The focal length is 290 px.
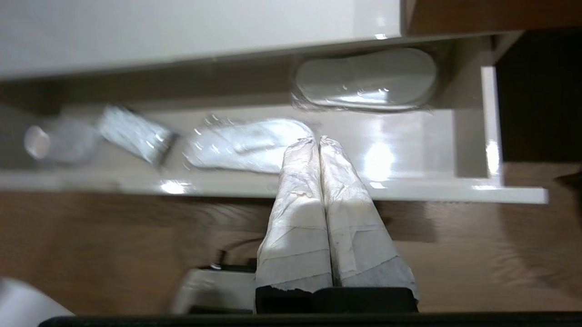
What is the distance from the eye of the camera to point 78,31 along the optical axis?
0.54 meters

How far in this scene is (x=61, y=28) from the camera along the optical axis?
0.55 metres

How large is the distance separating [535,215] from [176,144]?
1003mm

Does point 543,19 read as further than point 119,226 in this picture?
No

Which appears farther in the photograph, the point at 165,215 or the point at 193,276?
the point at 165,215

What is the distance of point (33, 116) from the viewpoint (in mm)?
775

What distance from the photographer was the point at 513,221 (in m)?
0.84

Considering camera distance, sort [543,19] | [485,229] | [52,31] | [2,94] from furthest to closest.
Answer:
[485,229] > [2,94] > [52,31] > [543,19]

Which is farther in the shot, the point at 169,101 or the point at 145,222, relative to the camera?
the point at 145,222

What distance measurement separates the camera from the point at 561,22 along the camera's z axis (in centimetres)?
34.6

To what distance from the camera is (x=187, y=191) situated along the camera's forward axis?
45.1 cm

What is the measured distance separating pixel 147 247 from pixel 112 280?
0.20 meters

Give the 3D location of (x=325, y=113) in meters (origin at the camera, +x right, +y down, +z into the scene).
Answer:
(0.070, -0.110, 0.625)

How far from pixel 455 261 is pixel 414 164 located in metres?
0.48

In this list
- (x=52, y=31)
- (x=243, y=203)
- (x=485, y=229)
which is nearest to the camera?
(x=52, y=31)

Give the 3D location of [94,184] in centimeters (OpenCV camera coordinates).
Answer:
(-32.1, 3.1, 46.7)

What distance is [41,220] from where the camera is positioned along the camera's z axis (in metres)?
1.24

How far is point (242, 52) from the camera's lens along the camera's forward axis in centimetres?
45.3

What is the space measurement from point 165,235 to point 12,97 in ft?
2.01

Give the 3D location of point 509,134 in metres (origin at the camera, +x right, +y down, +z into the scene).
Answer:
(0.660, -0.094, 0.879)

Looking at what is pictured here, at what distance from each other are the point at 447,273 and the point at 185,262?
34.36 inches

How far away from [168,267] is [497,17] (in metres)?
1.15

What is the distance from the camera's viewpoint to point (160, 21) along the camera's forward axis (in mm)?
497
